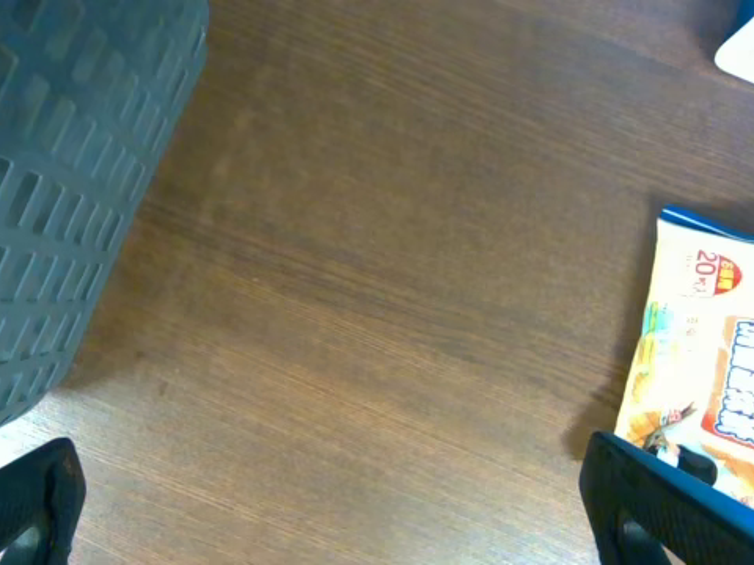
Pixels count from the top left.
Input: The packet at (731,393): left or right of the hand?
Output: Right.
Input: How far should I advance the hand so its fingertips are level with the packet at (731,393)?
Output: 21.6 centimetres.
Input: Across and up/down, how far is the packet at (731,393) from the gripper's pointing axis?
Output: 28.0 centimetres to the right, 15.4 centimetres down.
